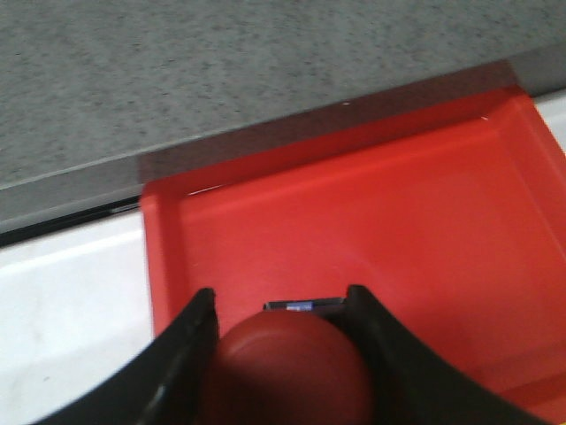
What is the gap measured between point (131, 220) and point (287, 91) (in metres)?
0.184

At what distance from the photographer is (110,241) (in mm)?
383

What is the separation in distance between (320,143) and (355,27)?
92 mm

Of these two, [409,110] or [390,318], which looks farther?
[409,110]

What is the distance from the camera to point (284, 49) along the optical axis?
0.333m

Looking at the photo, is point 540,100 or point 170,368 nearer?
point 170,368

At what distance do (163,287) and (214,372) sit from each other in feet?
0.827

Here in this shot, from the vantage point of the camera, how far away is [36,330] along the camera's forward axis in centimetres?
35.3

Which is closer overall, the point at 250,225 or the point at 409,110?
the point at 409,110

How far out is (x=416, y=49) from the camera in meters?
0.321

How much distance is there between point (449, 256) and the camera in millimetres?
344

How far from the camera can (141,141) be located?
12.15 inches

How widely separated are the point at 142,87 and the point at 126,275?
0.155m

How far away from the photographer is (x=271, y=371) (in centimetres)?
8.9

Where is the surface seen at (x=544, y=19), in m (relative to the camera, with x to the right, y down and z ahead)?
(0.196, -0.136, 0.325)

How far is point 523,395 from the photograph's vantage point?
288 millimetres

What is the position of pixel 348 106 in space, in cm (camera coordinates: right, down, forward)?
(4.9, -6.9, 31.5)
